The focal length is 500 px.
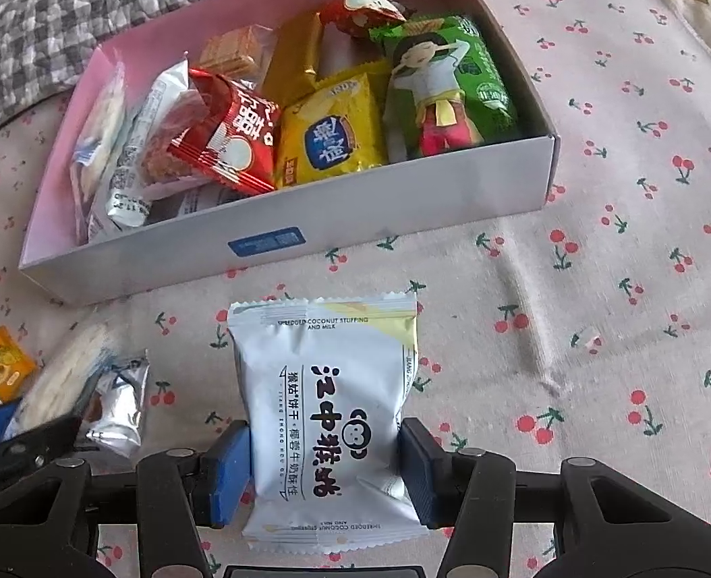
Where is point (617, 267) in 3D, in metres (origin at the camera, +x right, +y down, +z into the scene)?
(0.110, -0.010, 0.190)

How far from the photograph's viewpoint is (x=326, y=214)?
0.660ft

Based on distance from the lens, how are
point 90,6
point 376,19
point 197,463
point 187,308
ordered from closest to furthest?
point 197,463 < point 187,308 < point 376,19 < point 90,6

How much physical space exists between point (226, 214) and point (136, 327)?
0.266 ft

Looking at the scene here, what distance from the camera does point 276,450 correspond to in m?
0.13

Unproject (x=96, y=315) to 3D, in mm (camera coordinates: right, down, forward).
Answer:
(-137, 13, 242)

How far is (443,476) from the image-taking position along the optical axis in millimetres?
97

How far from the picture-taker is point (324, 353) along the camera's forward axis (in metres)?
0.14

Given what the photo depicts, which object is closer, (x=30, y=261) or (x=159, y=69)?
(x=30, y=261)

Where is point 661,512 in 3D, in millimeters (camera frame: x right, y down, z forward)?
(50, 35, 65)

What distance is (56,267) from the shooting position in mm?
208

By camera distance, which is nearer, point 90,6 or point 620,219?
point 620,219

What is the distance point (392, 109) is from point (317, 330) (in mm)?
133

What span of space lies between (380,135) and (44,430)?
200 mm

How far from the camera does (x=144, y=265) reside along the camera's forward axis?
0.22 m

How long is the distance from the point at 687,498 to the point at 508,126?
6.31 inches

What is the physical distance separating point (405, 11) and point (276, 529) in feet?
0.97

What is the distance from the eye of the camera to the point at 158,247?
0.675 feet

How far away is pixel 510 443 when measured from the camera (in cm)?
17.0

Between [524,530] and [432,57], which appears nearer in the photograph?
[524,530]

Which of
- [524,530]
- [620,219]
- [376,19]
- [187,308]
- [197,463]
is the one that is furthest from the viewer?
[376,19]

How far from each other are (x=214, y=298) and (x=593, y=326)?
164mm

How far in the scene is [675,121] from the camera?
8.52 inches
